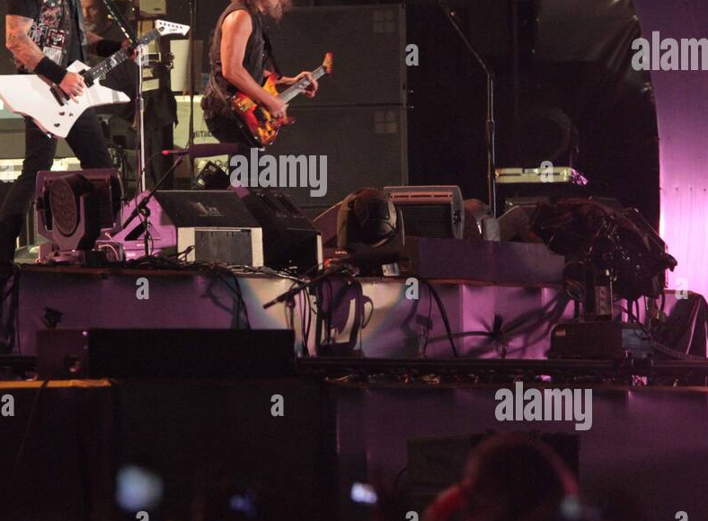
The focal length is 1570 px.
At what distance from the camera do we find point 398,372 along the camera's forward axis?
466 cm

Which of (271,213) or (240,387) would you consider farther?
(271,213)

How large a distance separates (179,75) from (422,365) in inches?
203

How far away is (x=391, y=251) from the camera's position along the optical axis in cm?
605

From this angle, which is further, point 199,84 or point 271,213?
point 199,84

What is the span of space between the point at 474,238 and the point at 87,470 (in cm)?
349

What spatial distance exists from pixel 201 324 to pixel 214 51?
8.22ft

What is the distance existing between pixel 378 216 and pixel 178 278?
1.08 metres

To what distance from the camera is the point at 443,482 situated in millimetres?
4002

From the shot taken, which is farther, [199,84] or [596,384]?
[199,84]

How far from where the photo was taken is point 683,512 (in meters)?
4.38

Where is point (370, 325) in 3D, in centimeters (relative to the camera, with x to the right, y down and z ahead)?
(6, 24, 571)

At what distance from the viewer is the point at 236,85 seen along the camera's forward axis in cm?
747

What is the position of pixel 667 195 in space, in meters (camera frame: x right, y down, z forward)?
(1.72, -0.36, 8.73)

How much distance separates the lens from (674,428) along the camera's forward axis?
444cm

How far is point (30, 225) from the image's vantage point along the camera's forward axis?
30.9 feet

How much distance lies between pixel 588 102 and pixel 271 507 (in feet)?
19.1

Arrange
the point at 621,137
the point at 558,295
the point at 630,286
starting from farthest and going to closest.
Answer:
the point at 621,137
the point at 558,295
the point at 630,286

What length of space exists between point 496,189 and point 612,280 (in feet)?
12.3

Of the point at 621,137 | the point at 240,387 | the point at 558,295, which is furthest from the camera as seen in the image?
the point at 621,137

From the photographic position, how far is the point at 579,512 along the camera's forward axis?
401 centimetres

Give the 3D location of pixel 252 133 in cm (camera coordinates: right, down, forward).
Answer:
(-50, -62, 765)

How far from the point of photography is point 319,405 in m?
4.08
